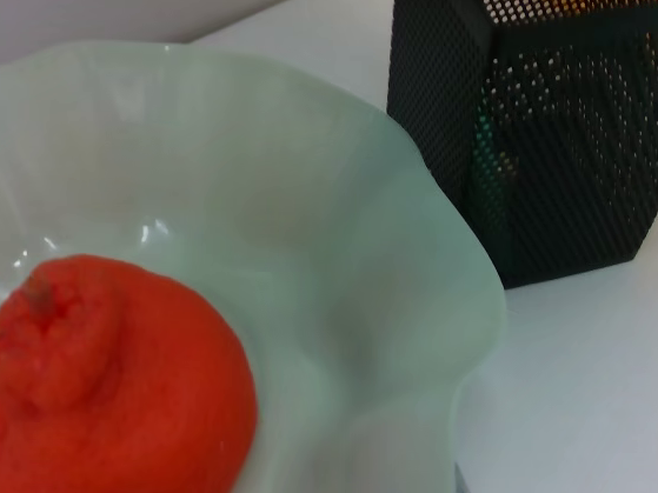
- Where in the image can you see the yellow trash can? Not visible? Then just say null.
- null
- In this picture, how far from the camera is the orange @ column 91, row 400? Tell me briefly. Not visible? Then just say null.
- 16.6 centimetres, roughly.
- I'd like the distance from the camera to the spot at pixel column 18, row 402. Tell me briefly.
- Maybe 16.0 centimetres.
